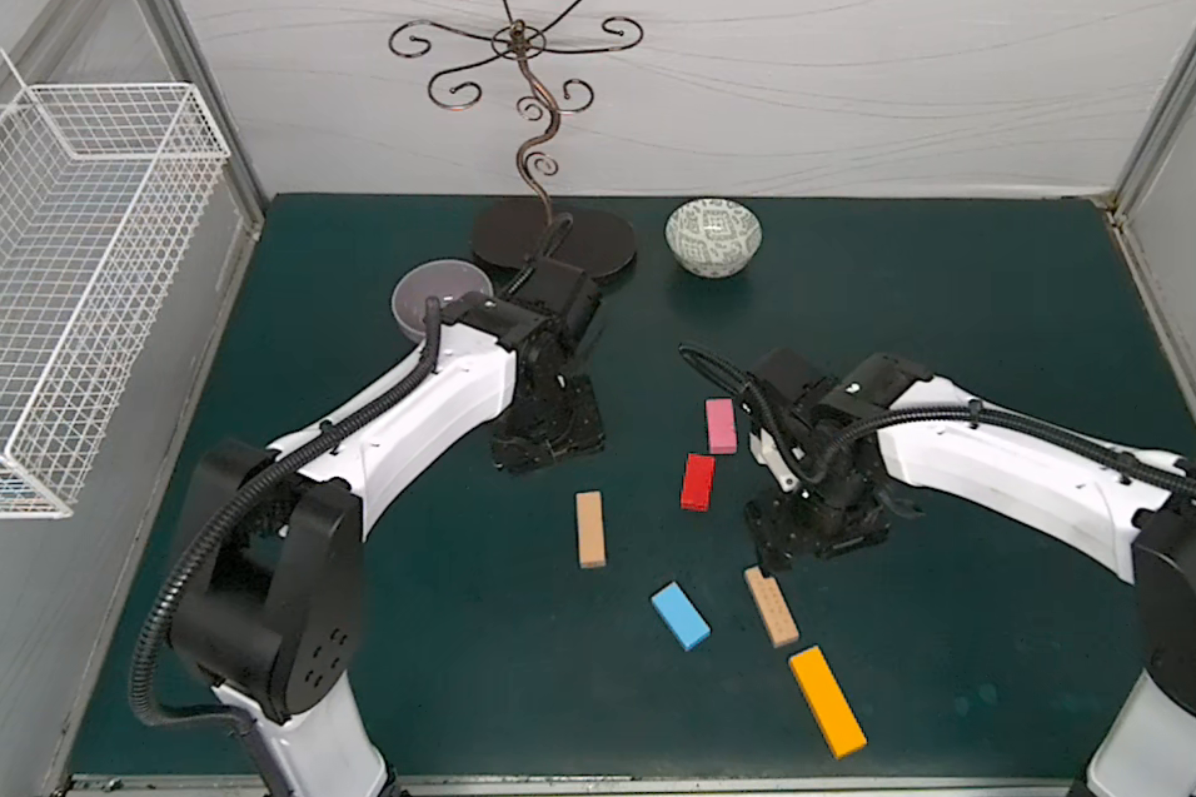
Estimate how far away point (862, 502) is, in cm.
73.6
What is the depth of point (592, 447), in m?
0.815
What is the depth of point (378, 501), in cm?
51.4
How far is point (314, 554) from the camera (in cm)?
46.4
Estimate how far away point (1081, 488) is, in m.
0.514
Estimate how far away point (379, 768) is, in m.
0.653
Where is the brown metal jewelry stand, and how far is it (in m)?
(588, 242), 1.179 m
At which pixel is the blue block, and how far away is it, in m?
(683, 618), 0.872 m
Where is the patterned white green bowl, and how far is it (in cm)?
(711, 237), 118.9 cm
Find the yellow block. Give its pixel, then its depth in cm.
(842, 733), 80.8 cm
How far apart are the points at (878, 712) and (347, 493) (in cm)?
57.0
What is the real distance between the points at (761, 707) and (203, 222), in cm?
65.3
